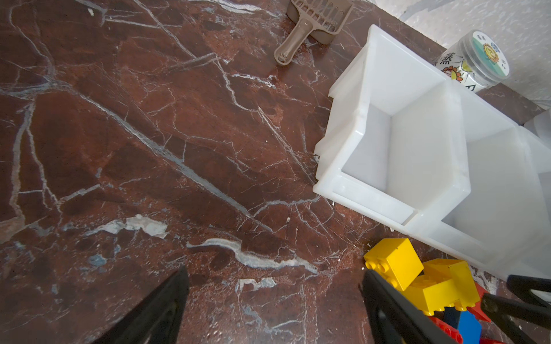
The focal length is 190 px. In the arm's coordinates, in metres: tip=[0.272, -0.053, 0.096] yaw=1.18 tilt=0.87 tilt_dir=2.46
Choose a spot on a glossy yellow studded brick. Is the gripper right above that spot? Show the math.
Glossy yellow studded brick: at (393, 258)
Where the gripper would land: (239, 267)
Gap right in the picture ≈ 0.146 m
Gap up in the picture ≈ 0.005 m
Picture right, in the arm's axes = (cos(yaw), sin(yaw)) = (cos(1.18), sin(1.18)) = (0.381, 0.925)
Picture up, in the arm's axes = (-sin(yaw), cos(yaw)) = (-0.925, 0.381)
Move = gap right * picture right + gap up * picture up = 0.146 * (0.381, 0.925) + 0.005 * (-0.925, 0.381) = (0.051, 0.137) m
Goal = tip + move = (0.272, -0.053) + (0.051, 0.137) = (0.323, 0.084) m
Distance to move = sqrt(0.051^2 + 0.137^2) = 0.146 m
Lined up (within 0.02 m)? 0.146 >= 0.02, so no
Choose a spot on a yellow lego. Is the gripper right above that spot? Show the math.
Yellow lego: at (431, 293)
Where the gripper would land: (239, 267)
Gap right in the picture ≈ 0.189 m
Gap up in the picture ≈ -0.026 m
Picture right, in the arm's axes = (cos(yaw), sin(yaw)) = (cos(1.18), sin(1.18)) = (0.381, 0.925)
Picture up, in the arm's axes = (-sin(yaw), cos(yaw)) = (-0.925, 0.381)
Move = gap right * picture right + gap up * picture up = 0.189 * (0.381, 0.925) + (-0.026) * (-0.925, 0.381) = (0.096, 0.165) m
Goal = tip + move = (0.272, -0.053) + (0.096, 0.165) = (0.368, 0.112) m
Distance to move = sqrt(0.096^2 + 0.165^2) = 0.191 m
Lined up (within 0.02 m)? 0.191 >= 0.02, so no
